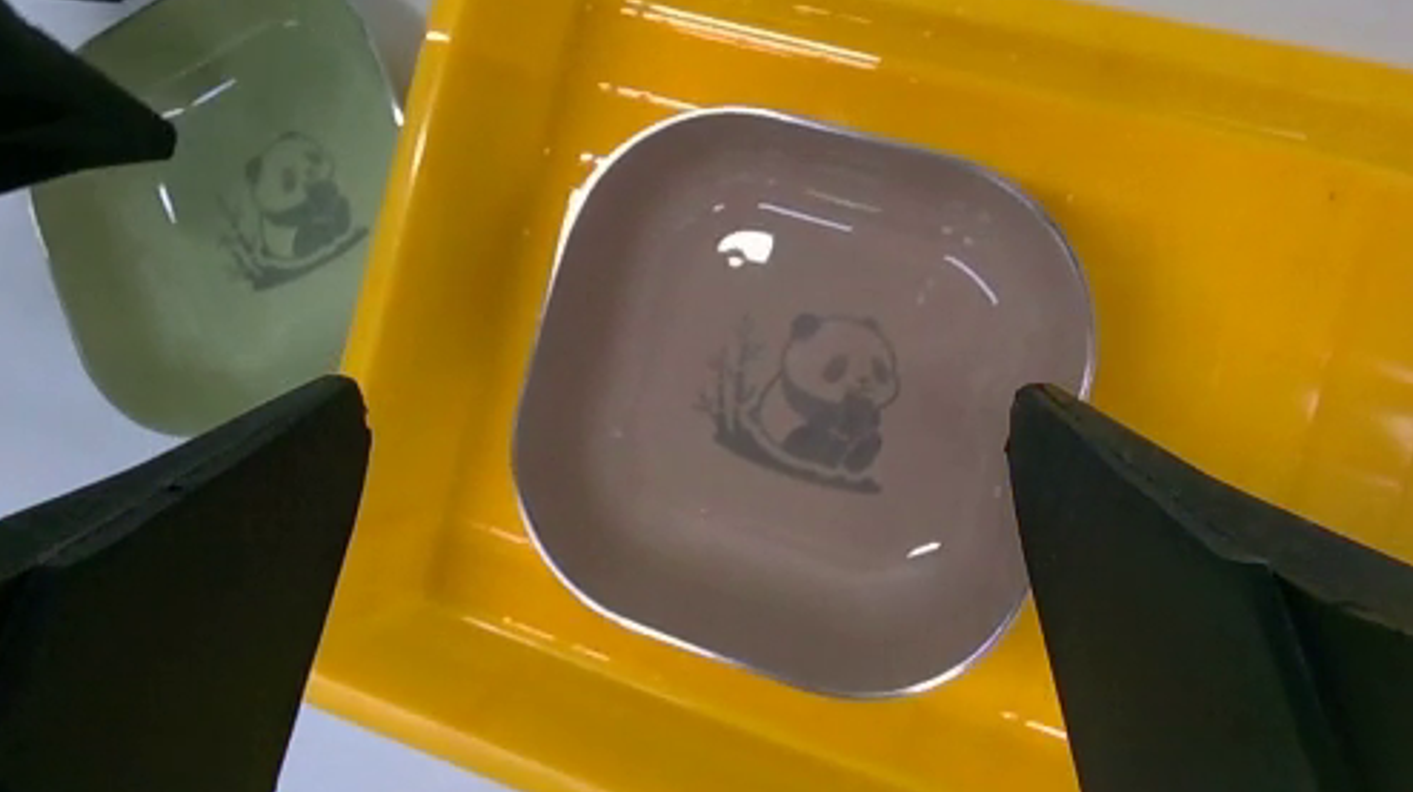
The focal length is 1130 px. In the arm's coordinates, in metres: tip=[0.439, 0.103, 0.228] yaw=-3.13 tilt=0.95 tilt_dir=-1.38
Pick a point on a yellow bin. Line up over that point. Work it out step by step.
Yellow bin: at (1351, 261)
Where the gripper would land: (860, 363)
Offset right in the image ≈ 0.136 m
Offset up in the image ≈ 0.029 m
Image right, in the arm's axes = (cos(yaw), sin(yaw)) = (cos(-3.13), sin(-3.13)) = (-1.000, -0.012)
Image up, in the arm's axes = (-sin(yaw), cos(yaw)) = (0.012, -1.000)
Move = offset right * image right + offset up * image up = 0.136 * (-1.000, -0.012) + 0.029 * (0.012, -1.000) = (-0.136, -0.031) m
Goal = tip + move = (0.439, 0.103) + (-0.136, -0.031) = (0.303, 0.072) m
Length of the move = sqrt((-0.136)^2 + (-0.031)^2) = 0.139 m
Lined up before the move (within 0.02 m)? 0.139 >= 0.02, so no
